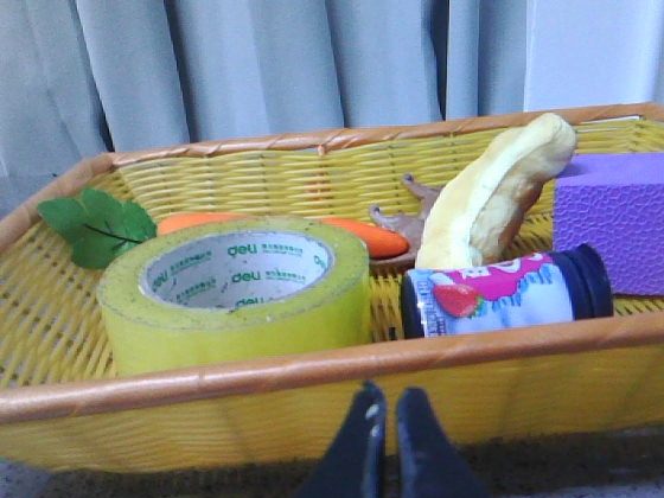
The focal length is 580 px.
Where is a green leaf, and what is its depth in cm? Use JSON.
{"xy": [97, 225], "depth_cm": 32.1}
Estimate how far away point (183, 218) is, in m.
0.33
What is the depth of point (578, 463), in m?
0.21
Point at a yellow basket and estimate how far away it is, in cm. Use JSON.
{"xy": [356, 366], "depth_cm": 15.7}
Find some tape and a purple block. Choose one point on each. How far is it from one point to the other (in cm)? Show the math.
Tape: at (237, 295), depth ≈ 29.5 cm
Purple block: at (620, 219), depth ≈ 28.7 cm
Gap across the image ≈ 19.5 cm
Depth gap = 29.5 − 28.7 = 0.8 cm
Total distance = √(gap across the image² + depth gap²) = √(19.5² + 0.8²) = 19.5 cm
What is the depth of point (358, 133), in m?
0.41
